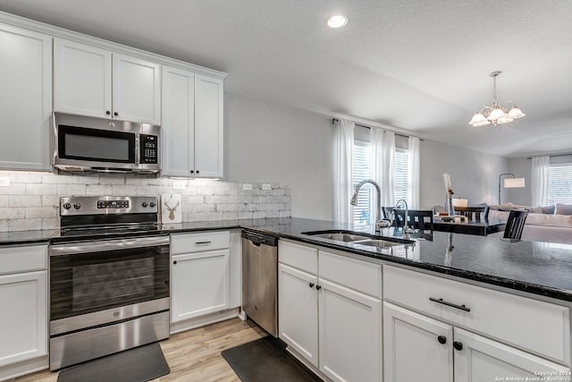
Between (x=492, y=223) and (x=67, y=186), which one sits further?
(x=492, y=223)

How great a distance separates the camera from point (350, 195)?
4.44 metres

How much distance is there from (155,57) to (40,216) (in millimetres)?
1628

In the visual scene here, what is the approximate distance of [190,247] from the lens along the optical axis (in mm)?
2434

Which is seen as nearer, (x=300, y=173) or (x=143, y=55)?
(x=143, y=55)

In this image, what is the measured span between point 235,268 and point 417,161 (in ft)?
14.7

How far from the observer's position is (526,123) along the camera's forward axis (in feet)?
18.1

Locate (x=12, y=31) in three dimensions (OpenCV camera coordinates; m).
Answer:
(-1.93, -1.12, 1.96)

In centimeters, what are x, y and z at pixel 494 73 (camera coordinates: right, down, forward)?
(234, -131, 312)

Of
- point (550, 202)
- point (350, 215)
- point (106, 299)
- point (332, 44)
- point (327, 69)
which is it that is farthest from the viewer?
point (550, 202)

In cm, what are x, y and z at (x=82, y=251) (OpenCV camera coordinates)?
(-143, 43, 196)

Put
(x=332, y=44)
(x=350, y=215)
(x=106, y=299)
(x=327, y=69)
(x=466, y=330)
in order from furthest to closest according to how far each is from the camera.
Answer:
(x=350, y=215) > (x=327, y=69) > (x=332, y=44) > (x=106, y=299) > (x=466, y=330)

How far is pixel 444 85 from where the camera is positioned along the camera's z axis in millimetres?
3439

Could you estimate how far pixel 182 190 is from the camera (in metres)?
2.92

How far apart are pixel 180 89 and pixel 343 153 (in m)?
2.57

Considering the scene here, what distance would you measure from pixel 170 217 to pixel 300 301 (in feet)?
5.21

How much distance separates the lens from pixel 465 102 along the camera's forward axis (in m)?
4.12

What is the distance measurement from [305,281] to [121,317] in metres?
1.45

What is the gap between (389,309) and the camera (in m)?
1.33

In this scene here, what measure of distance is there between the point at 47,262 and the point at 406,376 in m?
2.27

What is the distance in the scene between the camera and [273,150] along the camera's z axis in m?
3.66

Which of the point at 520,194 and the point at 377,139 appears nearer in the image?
the point at 377,139

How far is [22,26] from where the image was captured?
78.1 inches
